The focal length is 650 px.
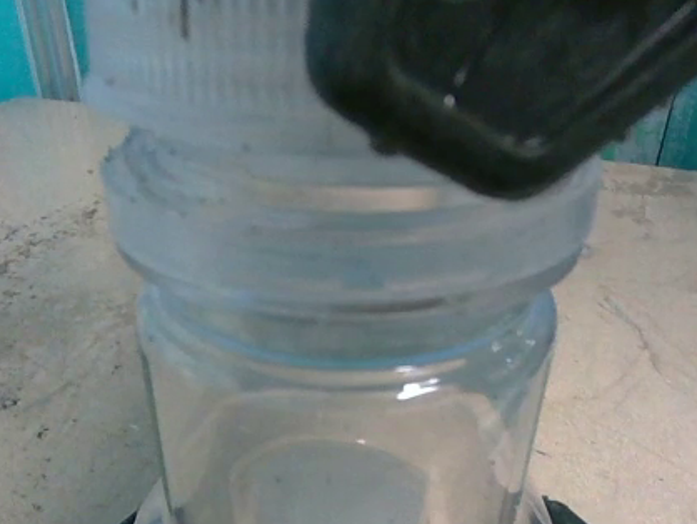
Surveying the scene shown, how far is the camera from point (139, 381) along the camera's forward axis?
0.268 meters

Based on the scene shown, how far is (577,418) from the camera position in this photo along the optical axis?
25.0cm

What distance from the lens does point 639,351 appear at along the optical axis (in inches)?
11.51

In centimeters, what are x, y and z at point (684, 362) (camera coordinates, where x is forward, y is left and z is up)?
(28.5, -14.9, -4.5)

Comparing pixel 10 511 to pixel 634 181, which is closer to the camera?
pixel 10 511

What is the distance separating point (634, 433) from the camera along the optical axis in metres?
0.242

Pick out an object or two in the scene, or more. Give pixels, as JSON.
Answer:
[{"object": "clear bottle", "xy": [344, 463]}]

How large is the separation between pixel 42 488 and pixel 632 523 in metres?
0.196

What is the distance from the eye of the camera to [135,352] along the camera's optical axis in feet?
0.941

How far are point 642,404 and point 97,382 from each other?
22.3 cm

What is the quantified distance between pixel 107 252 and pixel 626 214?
329mm

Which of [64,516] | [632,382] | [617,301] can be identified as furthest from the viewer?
[617,301]

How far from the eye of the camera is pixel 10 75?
71.0 cm

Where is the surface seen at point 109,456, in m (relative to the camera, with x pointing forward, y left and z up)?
(0.228, 0.086, -0.070)

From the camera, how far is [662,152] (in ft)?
1.899

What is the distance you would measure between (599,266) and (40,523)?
304 mm

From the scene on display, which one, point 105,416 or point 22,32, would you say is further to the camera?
point 22,32

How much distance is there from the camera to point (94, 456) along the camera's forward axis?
22.8 centimetres
